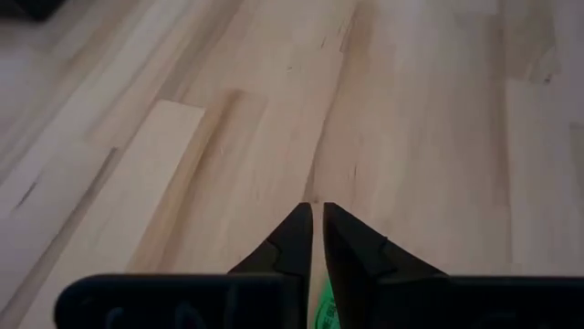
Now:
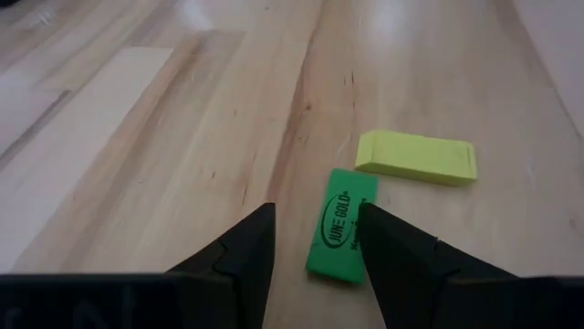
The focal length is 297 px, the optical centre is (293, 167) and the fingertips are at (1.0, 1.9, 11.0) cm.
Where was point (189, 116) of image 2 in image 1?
[220, 193]
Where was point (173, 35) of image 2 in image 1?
[203, 91]
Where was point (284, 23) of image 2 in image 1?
[304, 91]
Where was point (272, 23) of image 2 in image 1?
[294, 89]
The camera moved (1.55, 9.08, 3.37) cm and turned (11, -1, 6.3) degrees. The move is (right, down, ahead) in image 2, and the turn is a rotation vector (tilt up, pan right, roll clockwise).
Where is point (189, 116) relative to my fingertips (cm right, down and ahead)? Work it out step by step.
Match in image 1: (220, 193)
Lens distortion: small
With the camera's turn undone = (220, 193) rotated by (-11, 1, -6.3) degrees = (229, 260)
Shift in y = 260 - 116 = 144 px
Pixels from centre = 260 - 167 = 93 px
Depth = (focal length * move down - pixels from centre * move ahead) / shift = (297 * 9.08 - 93 * 3.37) / 144 = (2696.76 - 313.41) / 144 = 2383.35 / 144 = 16.6 cm
Right of the camera = (x - centre x) * depth / focal length = (189 - 293) * 16.6 / 297 = -5.8 cm
Down from the camera = (y - centre y) * depth / focal length = (116 - 167) * 16.6 / 297 = -2.9 cm
From the fingertips = (right, down, depth) - fingertips = (-5.8, -2.9, 16.6) - (1.0, 1.9, 11.0) = (-6.8, -4.8, 5.6) cm
Between the fingers? no
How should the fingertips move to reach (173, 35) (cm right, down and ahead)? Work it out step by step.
Match in image 1: (203, 91)
Lens distortion: small
With the camera's turn undone = (203, 91) rotated by (-11, 1, -6.3) degrees = (206, 159)
Shift in y = 159 - 35 = 124 px
Pixels from centre = 159 - 167 = -8 px
Depth = (focal length * move down - pixels from centre * move ahead) / shift = (297 * 9.08 - (-8) * 3.37) / 124 = (2696.76 - (-26.96)) / 124 = 2723.72 / 124 = 22.0 cm
Right of the camera: about -9.0 cm
Down from the camera: about -9.9 cm
From the fingertips = (right, down, depth) - fingertips = (-9.0, -9.9, 22.0) - (1.0, 1.9, 11.0) = (-10.0, -11.8, 11.0) cm
Between the fingers? no
